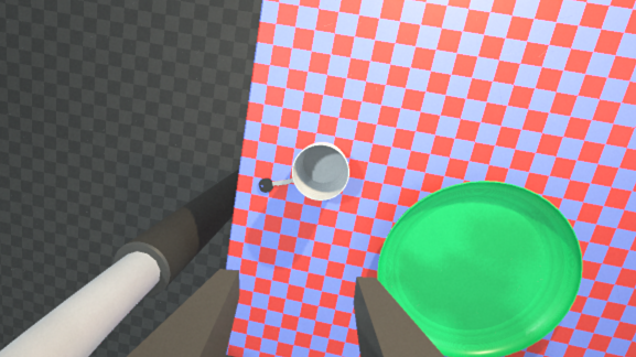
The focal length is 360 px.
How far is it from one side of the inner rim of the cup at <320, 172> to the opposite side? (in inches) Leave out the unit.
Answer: 2.5
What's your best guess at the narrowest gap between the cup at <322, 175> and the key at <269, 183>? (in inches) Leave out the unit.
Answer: 0.6
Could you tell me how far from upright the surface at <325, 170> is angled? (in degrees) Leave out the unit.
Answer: 90
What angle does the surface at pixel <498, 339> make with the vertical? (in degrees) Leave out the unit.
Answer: 62
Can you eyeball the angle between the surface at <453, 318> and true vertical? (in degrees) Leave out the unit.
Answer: 90
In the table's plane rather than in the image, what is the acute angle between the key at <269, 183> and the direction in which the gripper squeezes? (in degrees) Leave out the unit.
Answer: 14
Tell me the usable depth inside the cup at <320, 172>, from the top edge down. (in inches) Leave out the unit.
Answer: 2.7
